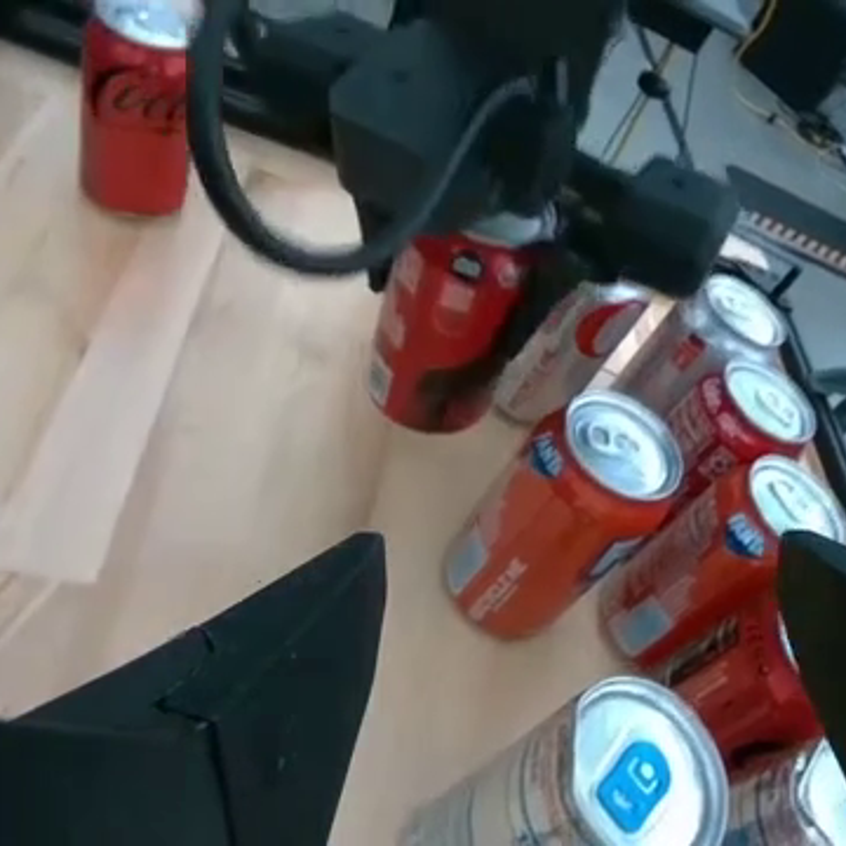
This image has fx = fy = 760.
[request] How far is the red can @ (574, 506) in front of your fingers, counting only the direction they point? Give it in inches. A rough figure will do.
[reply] approx. 7 inches
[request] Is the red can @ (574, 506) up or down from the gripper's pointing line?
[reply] down
